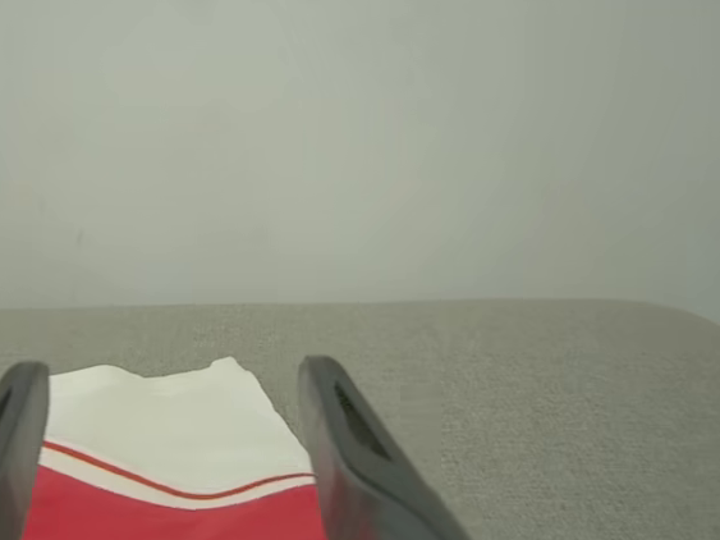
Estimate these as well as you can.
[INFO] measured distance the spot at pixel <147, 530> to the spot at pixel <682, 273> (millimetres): 622
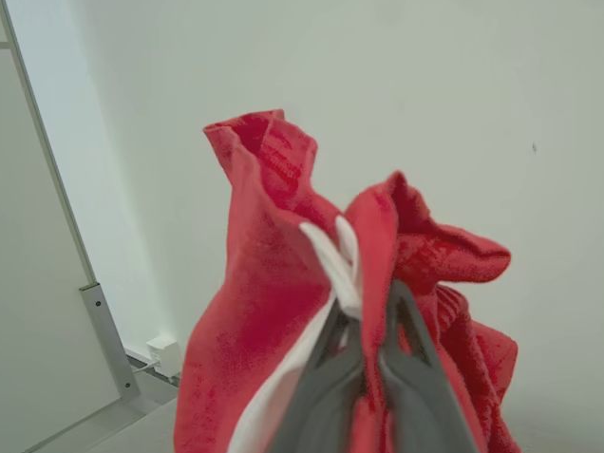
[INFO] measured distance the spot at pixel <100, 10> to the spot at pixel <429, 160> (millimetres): 857
